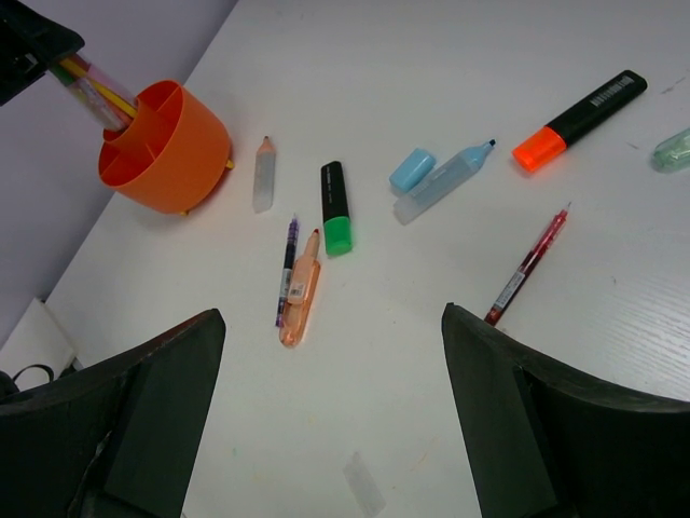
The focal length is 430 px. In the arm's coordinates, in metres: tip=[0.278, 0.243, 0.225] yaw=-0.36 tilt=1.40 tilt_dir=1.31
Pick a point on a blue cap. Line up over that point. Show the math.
Blue cap: at (421, 162)
Where the gripper would land: (475, 405)
Error right in the picture ≈ -0.011 m
Error up in the picture ≈ 0.206 m
Picture right, in the arm's axes = (cos(yaw), sin(yaw)) = (cos(-0.36), sin(-0.36)) = (0.936, -0.352)
Picture up, in the arm's axes = (-sin(yaw), cos(yaw)) = (0.352, 0.936)
Move = error right * picture right + error up * picture up = -0.011 * (0.936, -0.352) + 0.206 * (0.352, 0.936) = (0.062, 0.197) m
Target = tip + move = (0.278, 0.243) + (0.062, 0.197) = (0.340, 0.440) m
Length of the move = sqrt(0.062^2 + 0.197^2) = 0.207 m
Lined up before the move (within 0.02 m)? 0.207 >= 0.02, so no
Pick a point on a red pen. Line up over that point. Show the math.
Red pen: at (554, 229)
Where the gripper would land: (475, 405)
Error right in the picture ≈ 0.079 m
Error up in the picture ≈ 0.115 m
Picture right, in the arm's axes = (cos(yaw), sin(yaw)) = (cos(-0.36), sin(-0.36)) = (0.936, -0.352)
Picture up, in the arm's axes = (-sin(yaw), cos(yaw)) = (0.352, 0.936)
Move = error right * picture right + error up * picture up = 0.079 * (0.936, -0.352) + 0.115 * (0.352, 0.936) = (0.114, 0.080) m
Target = tip + move = (0.278, 0.243) + (0.114, 0.080) = (0.392, 0.323) m
Length of the move = sqrt(0.114^2 + 0.080^2) = 0.139 m
Lined up before the move (within 0.02 m)? 0.139 >= 0.02, so no
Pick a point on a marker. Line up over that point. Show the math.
Marker: at (611, 96)
Where the gripper would land: (475, 405)
Error right in the picture ≈ 0.141 m
Error up in the picture ≈ 0.207 m
Picture right, in the arm's axes = (cos(yaw), sin(yaw)) = (cos(-0.36), sin(-0.36)) = (0.936, -0.352)
Picture up, in the arm's axes = (-sin(yaw), cos(yaw)) = (0.352, 0.936)
Move = error right * picture right + error up * picture up = 0.141 * (0.936, -0.352) + 0.207 * (0.352, 0.936) = (0.205, 0.144) m
Target = tip + move = (0.278, 0.243) + (0.205, 0.144) = (0.483, 0.387) m
Length of the move = sqrt(0.205^2 + 0.144^2) = 0.251 m
Lined up before the move (within 0.02 m)? 0.251 >= 0.02, so no
